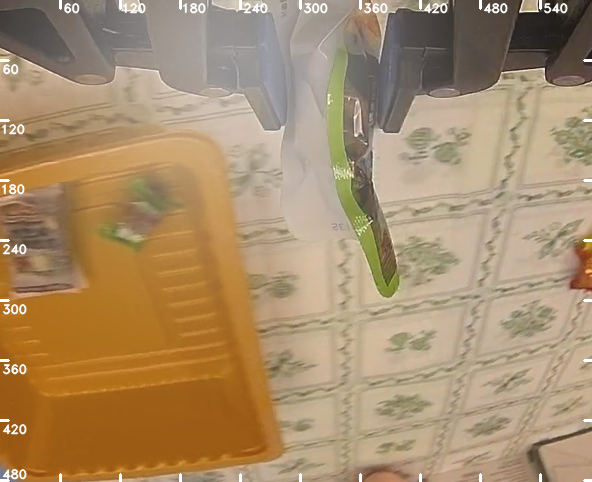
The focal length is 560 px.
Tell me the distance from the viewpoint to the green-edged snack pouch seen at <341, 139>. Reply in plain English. Relative to the camera, the green-edged snack pouch seen at <341, 139> sits at a depth of 0.131 m.
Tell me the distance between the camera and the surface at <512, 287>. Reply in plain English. From where the picture was taken, the surface at <512, 287> is about 0.406 m away.
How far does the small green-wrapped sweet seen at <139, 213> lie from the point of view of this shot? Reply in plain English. The camera is separated from the small green-wrapped sweet seen at <139, 213> by 0.293 m.
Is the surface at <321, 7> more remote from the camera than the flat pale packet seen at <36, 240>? No
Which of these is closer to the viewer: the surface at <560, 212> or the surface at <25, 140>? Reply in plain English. Looking at the surface at <560, 212> and the surface at <25, 140>, the camera sits closer to the surface at <25, 140>.
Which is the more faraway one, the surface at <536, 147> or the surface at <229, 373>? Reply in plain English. Of the surface at <536, 147> and the surface at <229, 373>, the one with the larger depth is the surface at <229, 373>.
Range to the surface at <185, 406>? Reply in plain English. The estimated depth of the surface at <185, 406> from the camera is 0.412 m.
